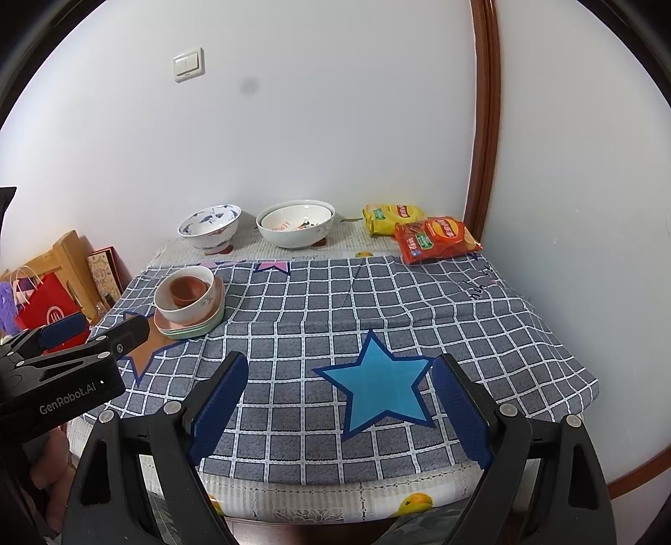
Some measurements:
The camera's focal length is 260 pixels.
Straight-line distance, the spot at <160, 181> to the spot at <437, 205>? Answer in cm. A rough figure will do. About 86 cm, straight-line.
Does the spot at <318, 346> appear deeper in the image than the spot at <329, 474>? Yes
Roughly how far is the spot at <131, 367> from the spot at <318, 346> in the actual scene? Answer in cm. A rough figure will do. Looks like 35 cm.
Could you figure out which of the spot at <398, 245> and the spot at <152, 354> is farther away? The spot at <398, 245> is the more distant one.
How far is it from the spot at <398, 245> over to the spot at <152, 354>? Answer in cm. A rough figure will do. I get 58 cm.
What distance is the spot at <437, 205> from the camera at? Answer in cm. A rough figure will do. Approximately 74 cm.
So which is further, the spot at <160, 181> or the spot at <131, 367>? The spot at <160, 181> is the more distant one.
